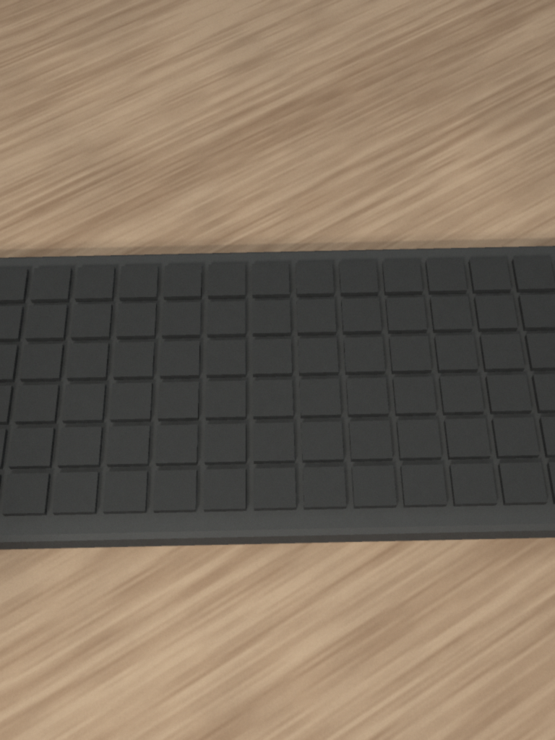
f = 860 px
> I want to know how far pixel (x=355, y=499) is from the camera. Tell me briefly.
The distance between the lens and pixel (x=355, y=499) is 32.7 cm.
> Pixel (x=99, y=478) — depth? Tell me briefly.
The distance between the lens and pixel (x=99, y=478) is 33.5 cm.
> Tell me how far into the scene pixel (x=426, y=686) sits, measured from the camera. Tell me briefly.
The camera sees pixel (x=426, y=686) at a depth of 31.2 cm.
> I want to know how far pixel (x=375, y=512) is from the camera. Tell me briefly.
Looking through the camera, pixel (x=375, y=512) is about 32.8 cm away.
> pixel (x=58, y=637) further than 20 cm from cam
Answer yes or no.
Yes
> distance camera pixel (x=251, y=613)
Tell me briefly.
In this image, the depth of pixel (x=251, y=613) is roughly 32.4 cm.
> I want to know how far pixel (x=138, y=326) is from the camera. Tell me briefly.
The camera sees pixel (x=138, y=326) at a depth of 36.2 cm.
> In the actual world, pixel (x=375, y=512) is how far from pixel (x=99, y=478)? Tell me briefly.
The estimated distance from pixel (x=99, y=478) to pixel (x=375, y=512) is 10.7 cm.
